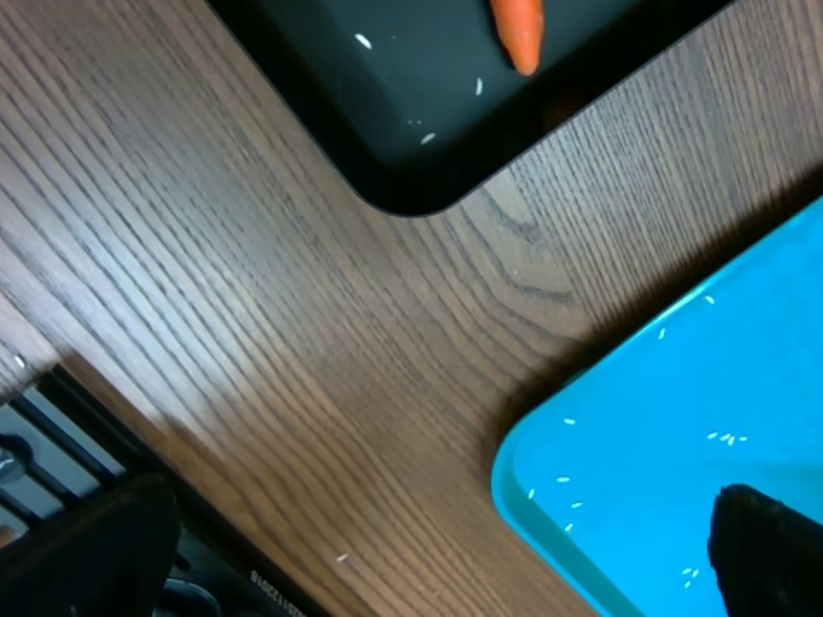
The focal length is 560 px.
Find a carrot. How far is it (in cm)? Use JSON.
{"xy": [510, 21], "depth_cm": 19.1}
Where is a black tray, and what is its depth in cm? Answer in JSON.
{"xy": [372, 97], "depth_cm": 20.9}
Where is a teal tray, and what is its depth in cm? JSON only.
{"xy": [822, 356], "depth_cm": 28.8}
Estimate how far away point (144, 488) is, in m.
0.086
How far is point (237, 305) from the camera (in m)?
0.238
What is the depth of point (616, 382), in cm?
27.5
